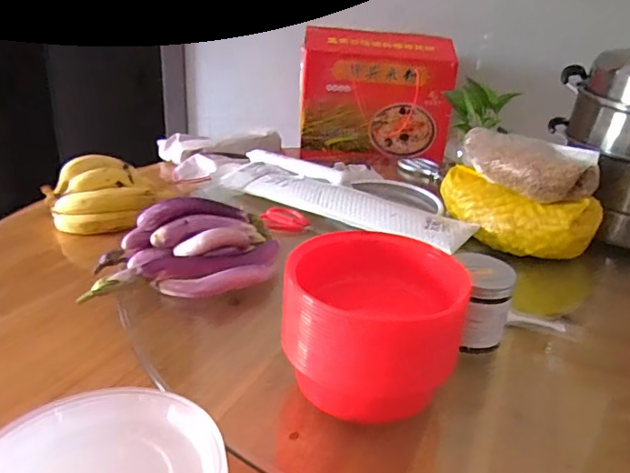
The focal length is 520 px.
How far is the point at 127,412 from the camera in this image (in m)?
0.430

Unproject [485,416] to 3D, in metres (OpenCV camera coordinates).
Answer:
(0.181, 0.192, 0.542)

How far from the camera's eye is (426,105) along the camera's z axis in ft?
4.215

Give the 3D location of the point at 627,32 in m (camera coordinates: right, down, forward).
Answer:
(0.995, -0.651, 1.581)

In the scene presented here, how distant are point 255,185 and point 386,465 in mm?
622

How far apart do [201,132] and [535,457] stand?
4.337ft

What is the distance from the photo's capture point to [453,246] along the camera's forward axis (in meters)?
0.775

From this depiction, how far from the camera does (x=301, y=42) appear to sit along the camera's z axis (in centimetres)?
134.0

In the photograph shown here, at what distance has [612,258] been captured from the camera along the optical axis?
0.906 m

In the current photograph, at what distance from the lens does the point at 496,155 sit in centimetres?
80.4

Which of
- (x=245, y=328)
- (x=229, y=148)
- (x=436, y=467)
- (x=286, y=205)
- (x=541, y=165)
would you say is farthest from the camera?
(x=229, y=148)

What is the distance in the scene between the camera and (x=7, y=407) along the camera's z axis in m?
0.540

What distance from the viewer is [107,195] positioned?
0.866 metres

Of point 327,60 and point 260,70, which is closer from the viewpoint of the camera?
point 327,60

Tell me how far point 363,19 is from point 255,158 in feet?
4.475

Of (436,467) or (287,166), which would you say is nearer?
(436,467)

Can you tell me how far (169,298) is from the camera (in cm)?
68.1

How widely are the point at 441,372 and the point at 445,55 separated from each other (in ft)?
3.181

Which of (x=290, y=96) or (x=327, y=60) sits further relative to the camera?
(x=290, y=96)

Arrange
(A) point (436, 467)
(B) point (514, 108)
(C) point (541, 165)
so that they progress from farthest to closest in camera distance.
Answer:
(B) point (514, 108)
(C) point (541, 165)
(A) point (436, 467)

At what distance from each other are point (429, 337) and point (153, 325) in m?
0.354

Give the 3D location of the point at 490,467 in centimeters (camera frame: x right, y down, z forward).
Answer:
(16.5, 21.7, 47.6)

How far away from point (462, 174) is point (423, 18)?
1338 mm
